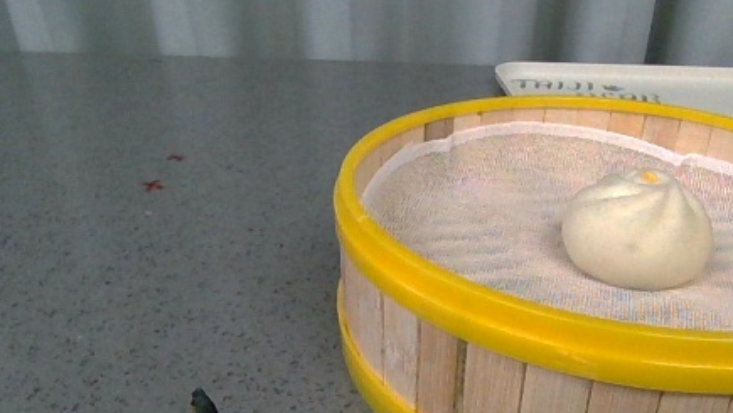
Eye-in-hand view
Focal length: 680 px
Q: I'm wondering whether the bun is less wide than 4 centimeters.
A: no
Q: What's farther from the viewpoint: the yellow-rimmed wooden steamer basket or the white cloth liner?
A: the white cloth liner
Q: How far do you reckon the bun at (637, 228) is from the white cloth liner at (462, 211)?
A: approx. 8.8 centimeters
